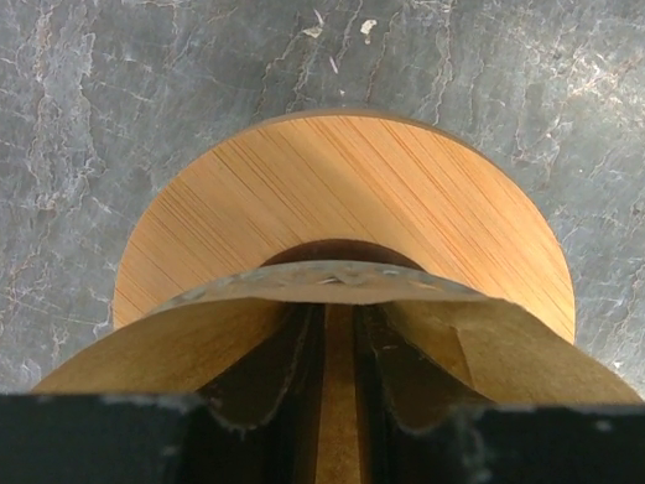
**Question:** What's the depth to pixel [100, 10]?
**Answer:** 24.9 cm

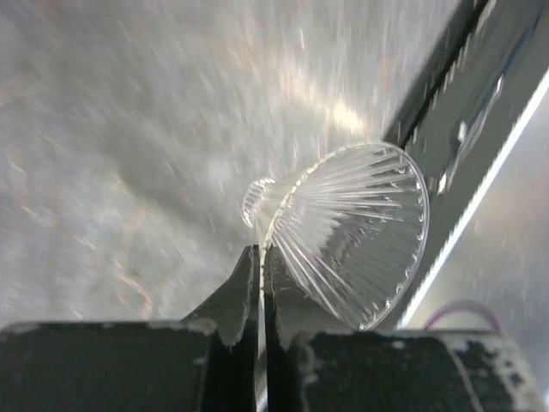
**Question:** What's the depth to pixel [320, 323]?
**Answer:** 7.5 cm

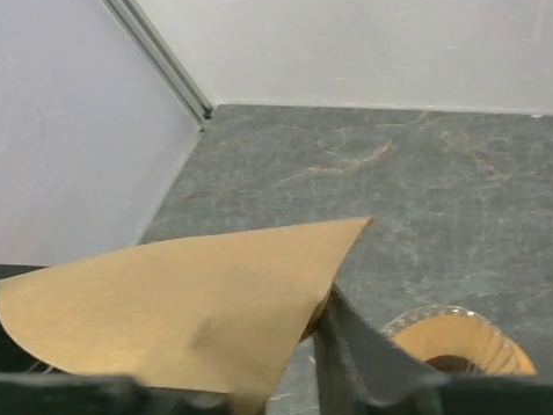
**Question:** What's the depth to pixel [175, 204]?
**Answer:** 79.6 cm

